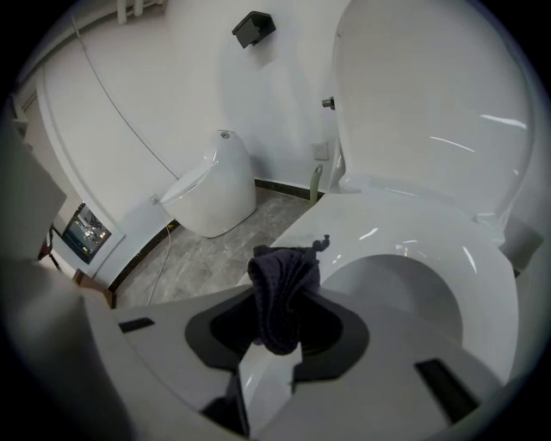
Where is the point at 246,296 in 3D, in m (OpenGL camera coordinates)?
(-0.021, -0.051, -0.080)

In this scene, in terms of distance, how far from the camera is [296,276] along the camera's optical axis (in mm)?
90

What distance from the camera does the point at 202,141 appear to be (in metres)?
1.160

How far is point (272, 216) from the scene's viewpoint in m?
0.905

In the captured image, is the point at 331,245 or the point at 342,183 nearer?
the point at 331,245

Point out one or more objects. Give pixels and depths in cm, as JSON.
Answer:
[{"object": "cloth", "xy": [283, 297], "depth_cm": 8.6}]

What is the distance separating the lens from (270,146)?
0.822 m

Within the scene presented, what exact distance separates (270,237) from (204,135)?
4.351ft

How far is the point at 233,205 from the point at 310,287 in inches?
32.43

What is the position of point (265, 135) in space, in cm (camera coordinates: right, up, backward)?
(-8.4, 57.6, -77.7)

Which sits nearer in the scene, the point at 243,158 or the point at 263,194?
the point at 243,158

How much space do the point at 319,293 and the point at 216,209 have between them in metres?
0.818

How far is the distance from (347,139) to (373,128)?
0.162ft

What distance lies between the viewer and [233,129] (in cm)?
92.6

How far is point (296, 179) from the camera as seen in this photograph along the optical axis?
2.854ft

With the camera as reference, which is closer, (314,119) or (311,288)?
(311,288)

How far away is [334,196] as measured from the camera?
0.191m

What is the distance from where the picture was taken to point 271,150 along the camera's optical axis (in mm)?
836
